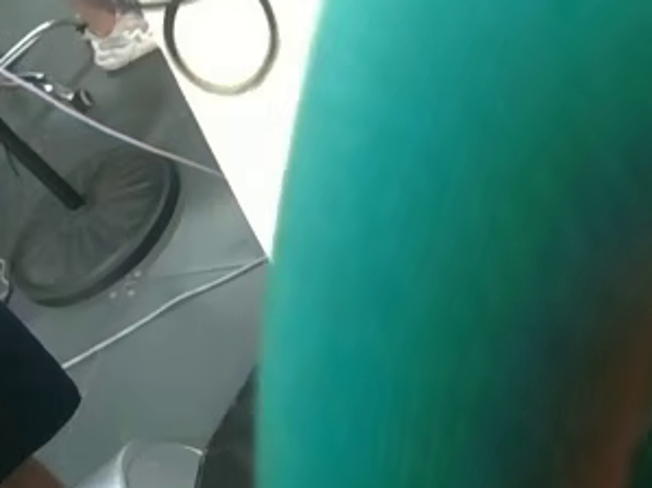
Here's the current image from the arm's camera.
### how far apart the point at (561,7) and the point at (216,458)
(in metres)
0.043 metres

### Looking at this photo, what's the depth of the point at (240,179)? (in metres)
0.423 metres

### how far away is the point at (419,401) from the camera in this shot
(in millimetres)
54 millimetres

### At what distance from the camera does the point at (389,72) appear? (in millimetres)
54 millimetres

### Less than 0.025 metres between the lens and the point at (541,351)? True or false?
false

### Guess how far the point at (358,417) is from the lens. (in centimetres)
5.5 centimetres

